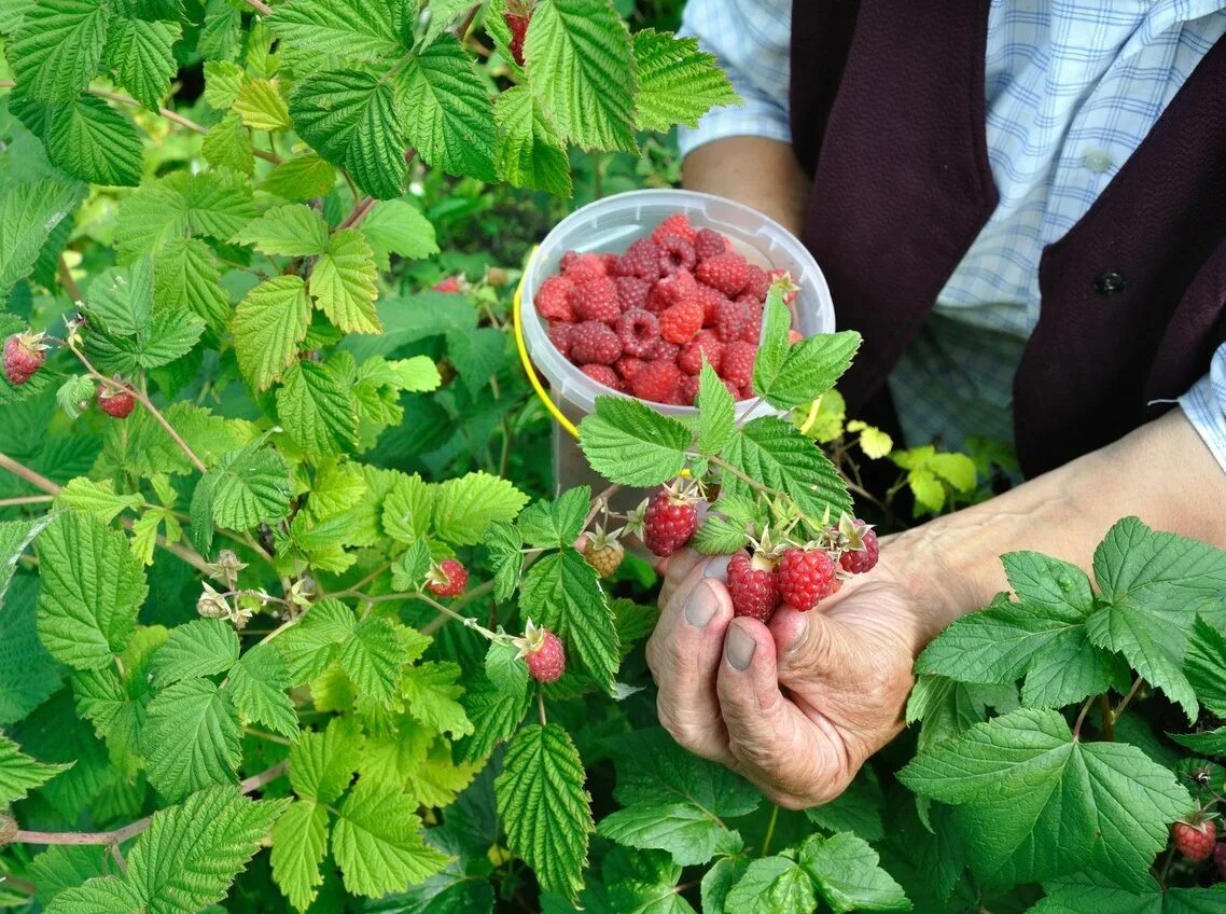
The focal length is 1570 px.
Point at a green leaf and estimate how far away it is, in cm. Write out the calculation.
Position in the image: (1050, 799)
Opposite edges: (906, 766), (1166, 826)
Span in pixels = sqrt((1166 - 906)**2 + (826 - 766)**2) = 267 px
True span ~ 9.0 cm
Depth = focal length * true span / span in pixels = 1570 * 9.0 / 267 = 52.9 cm
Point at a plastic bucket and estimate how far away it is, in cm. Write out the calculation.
Position in the image: (615, 239)
Opposite edges: (544, 377), (763, 215)
Span in pixels = sqrt((763 - 544)**2 + (377 - 215)**2) = 272 px
True span ~ 12.8 cm
Depth = focal length * true span / span in pixels = 1570 * 12.8 / 272 = 73.9 cm
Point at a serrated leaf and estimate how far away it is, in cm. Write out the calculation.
Position in the image: (545, 806)
Opposite edges: (531, 724), (561, 894)
Span in pixels = sqrt((561 - 531)**2 + (894 - 724)**2) = 173 px
True span ~ 6.1 cm
Depth = focal length * true span / span in pixels = 1570 * 6.1 / 173 = 55.4 cm
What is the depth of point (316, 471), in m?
0.599
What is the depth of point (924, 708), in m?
0.567
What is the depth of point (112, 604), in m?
0.553
